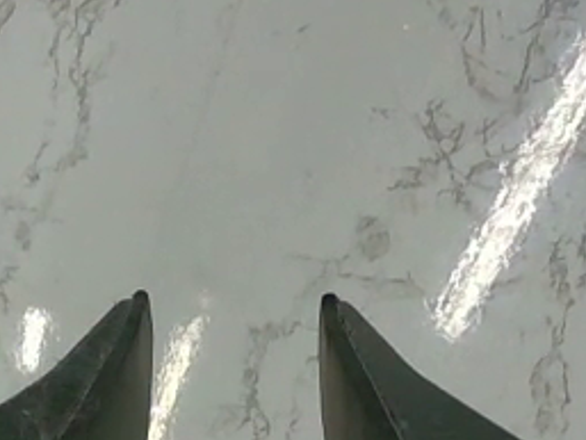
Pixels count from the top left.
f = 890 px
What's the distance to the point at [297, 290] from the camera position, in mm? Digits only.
292
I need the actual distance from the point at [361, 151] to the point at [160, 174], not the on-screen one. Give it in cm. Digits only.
9.3
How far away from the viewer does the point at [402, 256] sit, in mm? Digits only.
263
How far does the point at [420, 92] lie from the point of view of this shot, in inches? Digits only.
9.9
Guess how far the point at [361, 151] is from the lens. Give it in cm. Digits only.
26.6
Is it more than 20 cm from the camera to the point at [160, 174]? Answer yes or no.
Yes
